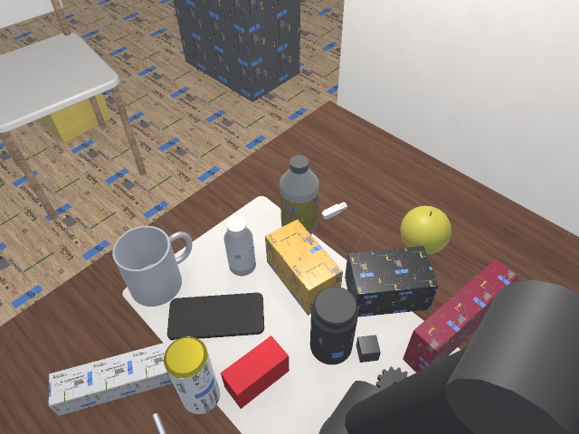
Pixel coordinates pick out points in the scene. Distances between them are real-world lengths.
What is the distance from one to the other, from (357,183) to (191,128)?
143.8 cm

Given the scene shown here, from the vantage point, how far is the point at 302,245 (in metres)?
0.78

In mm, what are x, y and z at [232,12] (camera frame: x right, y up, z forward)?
(-235, 853, 2069)

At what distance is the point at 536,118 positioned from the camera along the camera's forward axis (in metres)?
0.85

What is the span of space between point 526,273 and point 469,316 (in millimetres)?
217

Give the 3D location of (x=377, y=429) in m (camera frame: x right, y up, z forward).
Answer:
(0.082, -0.198, 0.465)

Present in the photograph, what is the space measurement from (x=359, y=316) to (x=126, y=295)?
37.8 cm

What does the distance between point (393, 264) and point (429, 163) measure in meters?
0.33

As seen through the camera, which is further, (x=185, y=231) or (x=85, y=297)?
(x=185, y=231)

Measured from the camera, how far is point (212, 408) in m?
0.68

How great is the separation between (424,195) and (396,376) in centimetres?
37.2

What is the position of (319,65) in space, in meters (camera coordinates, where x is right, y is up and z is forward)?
(0.155, 0.777, 2.551)

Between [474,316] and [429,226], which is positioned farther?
[429,226]

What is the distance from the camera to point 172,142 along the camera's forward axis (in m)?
2.18

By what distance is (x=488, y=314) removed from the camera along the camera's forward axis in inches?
12.88

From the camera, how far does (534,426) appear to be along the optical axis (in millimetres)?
273

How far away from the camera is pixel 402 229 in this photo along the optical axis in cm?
83.5

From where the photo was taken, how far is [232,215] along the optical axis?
91.8cm

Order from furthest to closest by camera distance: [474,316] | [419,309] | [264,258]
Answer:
[264,258] > [419,309] > [474,316]

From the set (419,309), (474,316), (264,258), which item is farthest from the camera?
(264,258)

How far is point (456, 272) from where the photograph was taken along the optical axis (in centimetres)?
83.0

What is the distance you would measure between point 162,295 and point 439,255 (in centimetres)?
46.6
